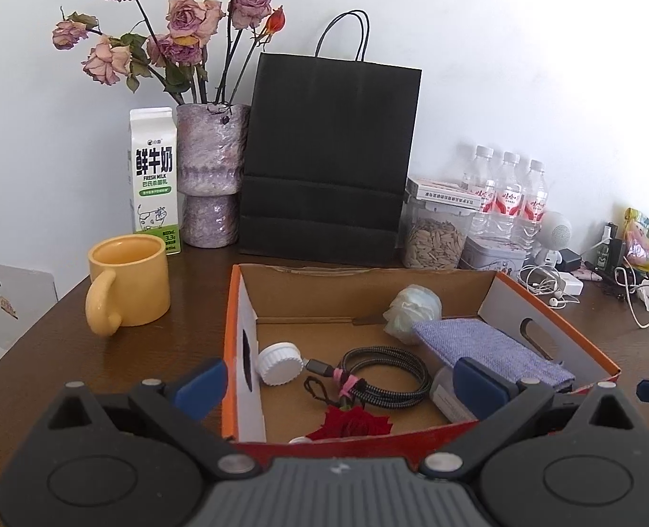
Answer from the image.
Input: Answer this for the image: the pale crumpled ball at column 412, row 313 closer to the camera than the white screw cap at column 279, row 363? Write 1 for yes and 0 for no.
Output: 0
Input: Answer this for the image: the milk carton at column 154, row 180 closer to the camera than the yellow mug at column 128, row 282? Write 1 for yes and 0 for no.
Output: 0
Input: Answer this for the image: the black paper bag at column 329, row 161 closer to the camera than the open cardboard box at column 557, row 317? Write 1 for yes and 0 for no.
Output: 0
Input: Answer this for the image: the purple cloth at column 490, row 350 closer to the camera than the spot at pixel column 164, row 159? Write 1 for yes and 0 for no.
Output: 1
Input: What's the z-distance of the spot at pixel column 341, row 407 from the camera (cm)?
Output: 27.1 cm
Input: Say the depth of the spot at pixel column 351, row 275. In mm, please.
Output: 384 mm
